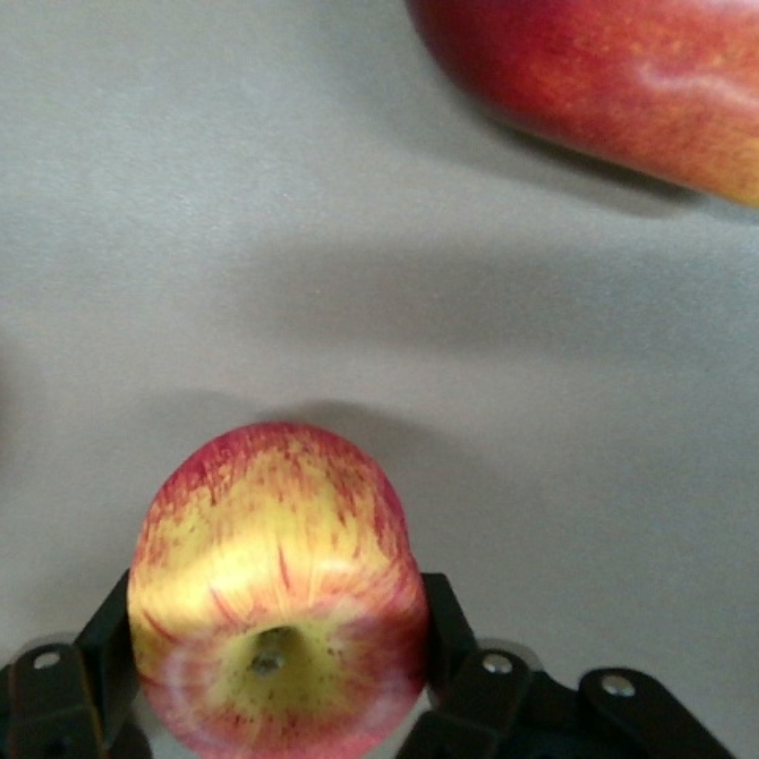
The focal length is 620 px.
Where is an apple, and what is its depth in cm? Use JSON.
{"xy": [279, 607], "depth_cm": 11.6}
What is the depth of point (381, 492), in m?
0.14
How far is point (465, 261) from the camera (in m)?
0.18
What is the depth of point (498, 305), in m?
0.18
